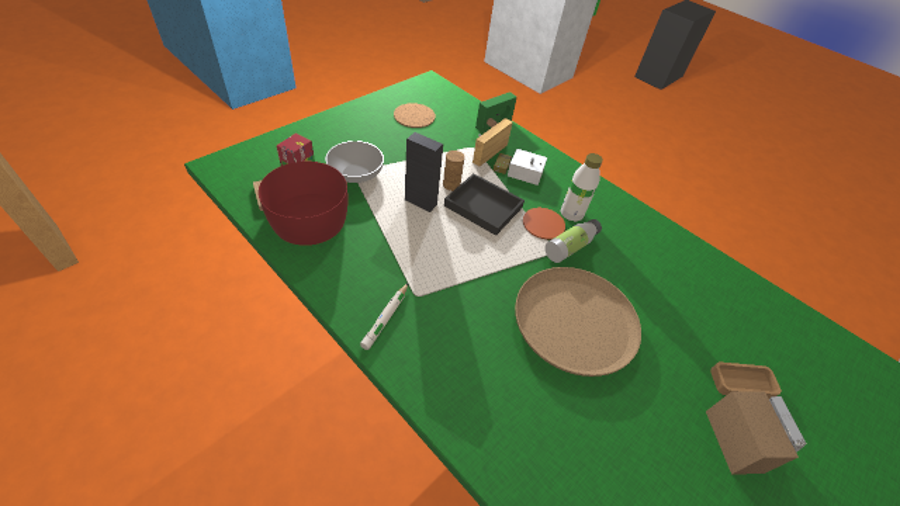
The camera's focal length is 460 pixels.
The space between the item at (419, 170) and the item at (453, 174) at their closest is 5 centimetres.
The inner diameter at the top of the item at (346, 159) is 11 centimetres.
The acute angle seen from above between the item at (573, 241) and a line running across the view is 39 deg.
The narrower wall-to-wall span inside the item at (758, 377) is 4 centimetres.
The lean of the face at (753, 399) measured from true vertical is 90 deg.
